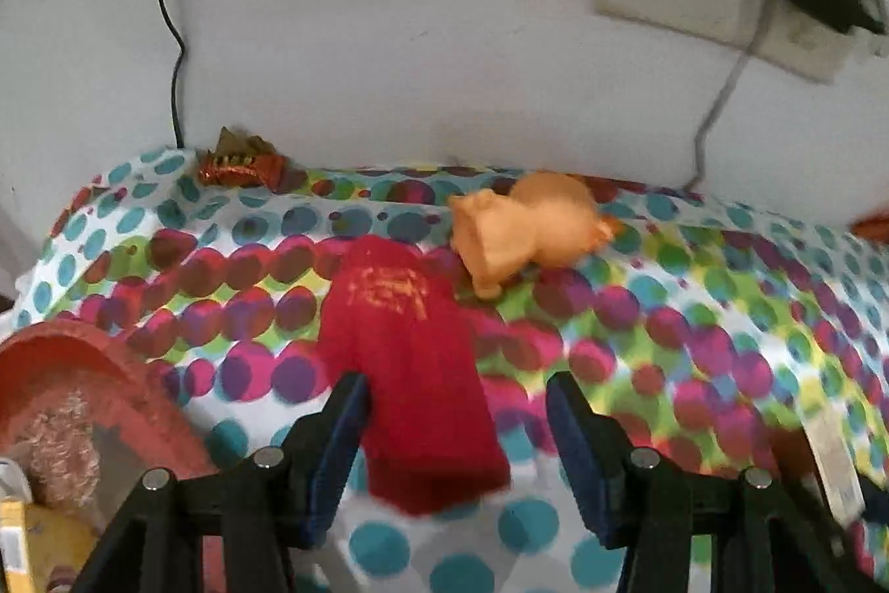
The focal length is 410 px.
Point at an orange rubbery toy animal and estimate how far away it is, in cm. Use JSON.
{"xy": [525, 226], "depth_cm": 17.8}
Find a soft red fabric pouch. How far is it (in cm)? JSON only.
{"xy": [408, 376], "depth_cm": 12.7}
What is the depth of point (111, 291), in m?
0.186
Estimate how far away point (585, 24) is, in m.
0.175
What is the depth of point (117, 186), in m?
0.227
